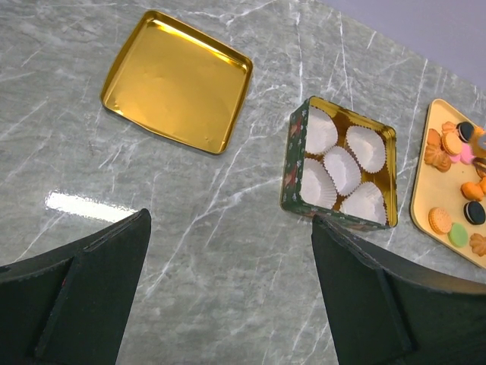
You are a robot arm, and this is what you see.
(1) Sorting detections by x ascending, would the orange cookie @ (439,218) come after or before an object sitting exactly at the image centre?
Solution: after
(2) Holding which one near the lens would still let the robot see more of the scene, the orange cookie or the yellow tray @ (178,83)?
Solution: the orange cookie
